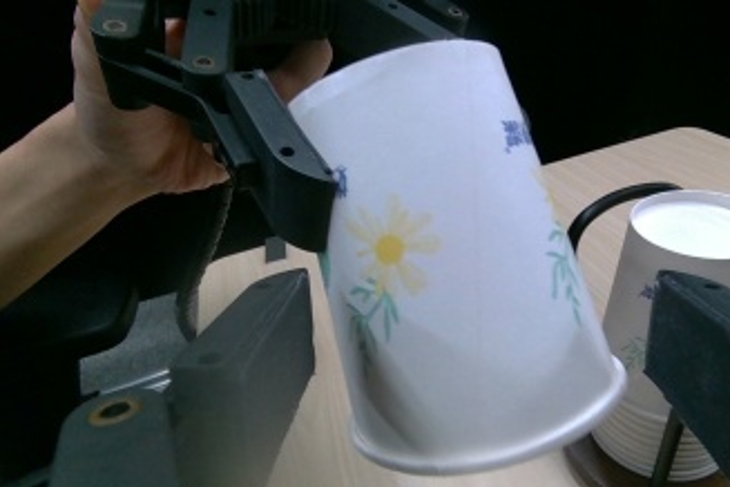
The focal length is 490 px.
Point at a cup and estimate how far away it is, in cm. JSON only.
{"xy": [485, 374], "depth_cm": 8.3}
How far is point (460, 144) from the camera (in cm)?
8.6
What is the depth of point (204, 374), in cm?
7.2
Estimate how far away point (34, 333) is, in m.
0.319
